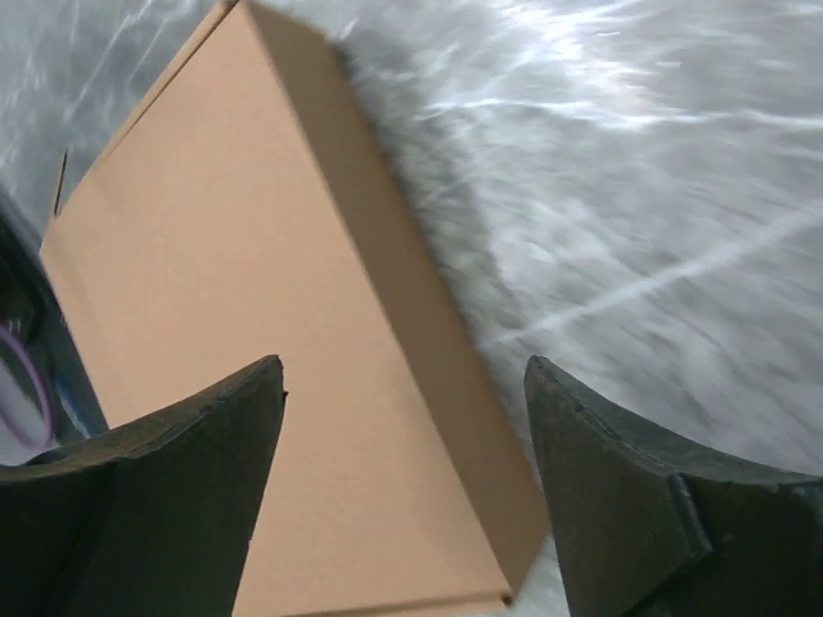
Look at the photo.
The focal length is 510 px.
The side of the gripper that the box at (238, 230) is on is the left.
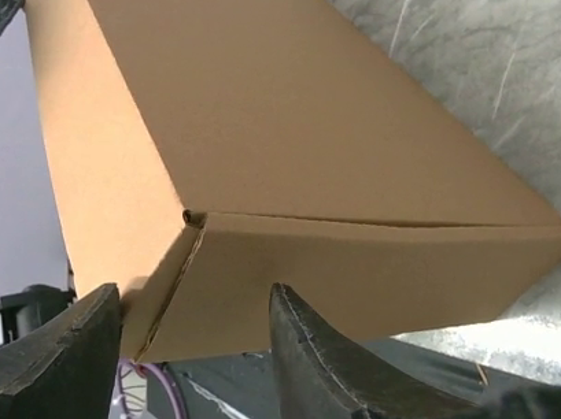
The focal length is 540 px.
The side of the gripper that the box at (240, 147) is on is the right.
